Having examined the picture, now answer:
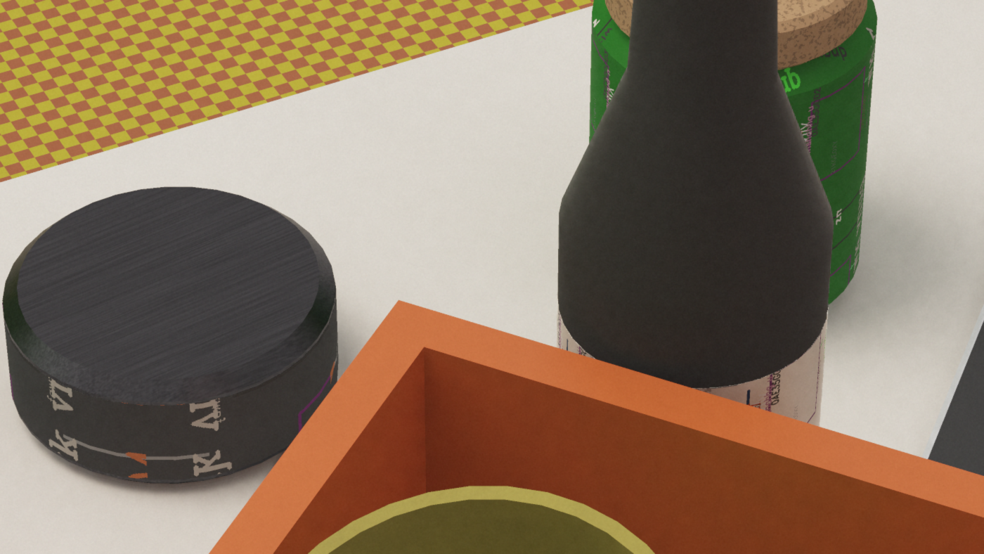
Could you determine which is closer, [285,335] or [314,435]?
[314,435]

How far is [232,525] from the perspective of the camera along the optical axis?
81.5cm

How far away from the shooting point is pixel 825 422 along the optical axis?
1020 mm

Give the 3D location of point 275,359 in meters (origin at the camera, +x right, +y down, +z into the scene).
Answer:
(-0.054, 0.021, 0.988)

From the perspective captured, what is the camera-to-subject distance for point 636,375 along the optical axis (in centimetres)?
85.2

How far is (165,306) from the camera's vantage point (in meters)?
1.00

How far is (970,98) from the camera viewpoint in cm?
112.6

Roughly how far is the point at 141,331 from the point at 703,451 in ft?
0.67

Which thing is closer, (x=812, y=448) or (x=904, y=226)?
(x=812, y=448)

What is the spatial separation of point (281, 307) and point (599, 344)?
0.527 ft

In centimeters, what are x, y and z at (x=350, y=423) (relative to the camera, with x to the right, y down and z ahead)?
(-3.0, 3.1, 84.0)

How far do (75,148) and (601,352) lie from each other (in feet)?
4.98

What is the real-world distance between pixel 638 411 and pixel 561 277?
0.133 feet

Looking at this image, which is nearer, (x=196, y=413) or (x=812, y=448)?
(x=812, y=448)

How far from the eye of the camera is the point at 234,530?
0.81 metres

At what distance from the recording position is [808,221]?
849 mm

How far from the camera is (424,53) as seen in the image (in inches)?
95.42

